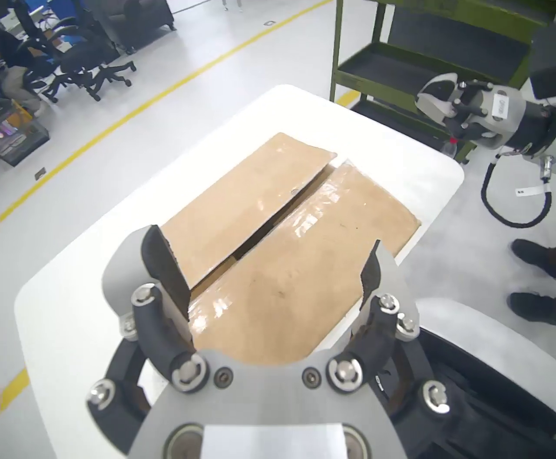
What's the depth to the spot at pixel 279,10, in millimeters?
Somewhere near 2418 mm.

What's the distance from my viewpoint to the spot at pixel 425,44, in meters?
Its depth is about 0.999 m.

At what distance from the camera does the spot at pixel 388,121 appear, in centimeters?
The spot at pixel 388,121 sits about 118.5 cm away.

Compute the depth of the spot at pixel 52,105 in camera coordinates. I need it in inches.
It's 85.8 in away.

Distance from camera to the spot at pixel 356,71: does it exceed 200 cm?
No

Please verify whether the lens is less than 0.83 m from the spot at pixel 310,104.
Yes

